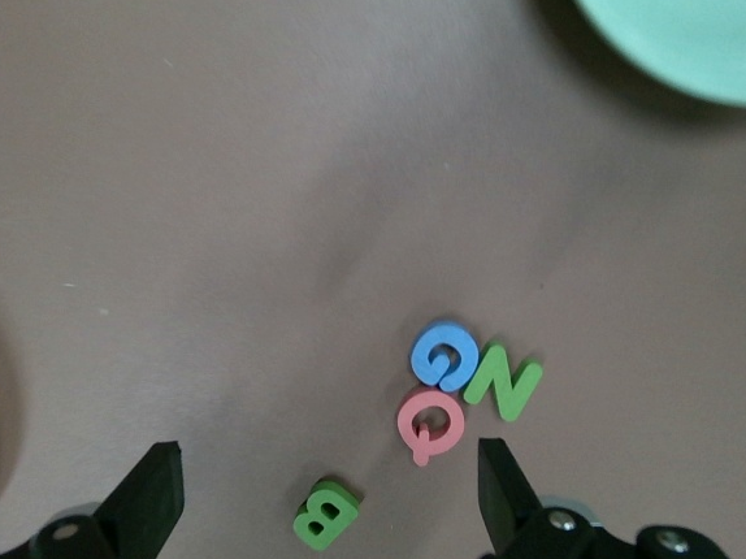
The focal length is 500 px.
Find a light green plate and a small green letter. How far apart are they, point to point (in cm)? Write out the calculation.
Light green plate: pixel (690, 16), depth ≈ 21.7 cm
Small green letter: pixel (329, 510), depth ≈ 25.1 cm
Offset across the image ≈ 28.1 cm
Depth offset = 25.1 - 21.7 = 3.4 cm
Straight-line distance = sqrt(offset across the image^2 + depth offset^2) = sqrt(28.1^2 + 3.4^2) = 28.3 cm
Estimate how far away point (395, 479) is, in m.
0.255
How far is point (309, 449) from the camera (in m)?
0.252
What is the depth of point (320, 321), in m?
0.242
